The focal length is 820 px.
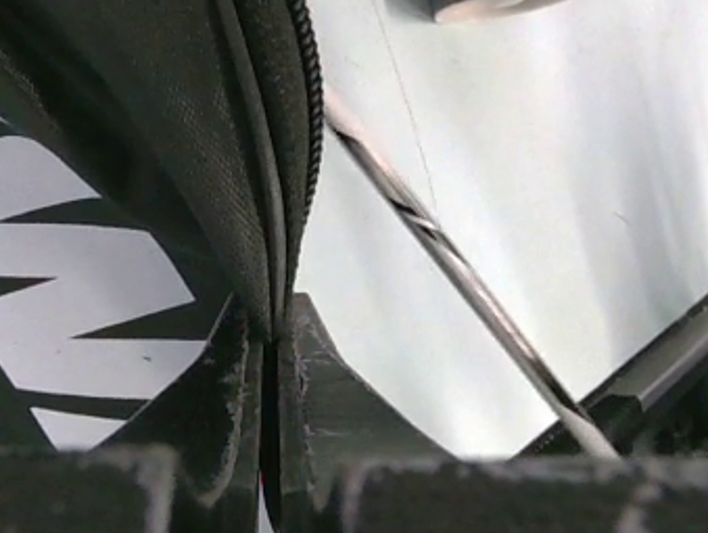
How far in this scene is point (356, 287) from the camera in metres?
0.356

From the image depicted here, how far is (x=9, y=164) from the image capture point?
220mm

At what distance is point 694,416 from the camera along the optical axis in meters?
0.516

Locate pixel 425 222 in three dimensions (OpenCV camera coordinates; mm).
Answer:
(32, -21, 383)

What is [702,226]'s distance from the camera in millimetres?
550

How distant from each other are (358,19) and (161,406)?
11.57 inches

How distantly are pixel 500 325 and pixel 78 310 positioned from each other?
23.7 centimetres

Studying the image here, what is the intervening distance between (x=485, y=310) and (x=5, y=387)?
243 mm

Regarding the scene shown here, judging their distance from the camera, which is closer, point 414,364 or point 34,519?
point 34,519

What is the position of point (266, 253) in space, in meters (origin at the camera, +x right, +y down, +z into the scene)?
(-0.013, -0.002, 0.120)

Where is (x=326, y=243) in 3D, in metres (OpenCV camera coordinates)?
(-0.012, -0.010, 0.346)

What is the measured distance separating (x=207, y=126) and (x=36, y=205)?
0.125 m

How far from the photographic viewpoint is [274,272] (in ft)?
0.391

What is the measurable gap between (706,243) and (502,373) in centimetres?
21.8

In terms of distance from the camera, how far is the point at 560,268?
0.451 meters

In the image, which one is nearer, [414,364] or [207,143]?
[207,143]

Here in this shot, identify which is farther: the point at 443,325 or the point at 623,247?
the point at 623,247

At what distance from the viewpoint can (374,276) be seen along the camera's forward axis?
0.363m

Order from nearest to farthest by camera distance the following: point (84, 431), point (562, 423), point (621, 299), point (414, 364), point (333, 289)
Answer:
point (84, 431) < point (333, 289) < point (414, 364) < point (562, 423) < point (621, 299)

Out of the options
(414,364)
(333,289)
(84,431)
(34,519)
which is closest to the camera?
(34,519)

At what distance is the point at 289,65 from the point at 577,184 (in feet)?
1.216

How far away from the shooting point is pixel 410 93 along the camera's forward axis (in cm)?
37.8

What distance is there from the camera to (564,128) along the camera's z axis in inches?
17.91
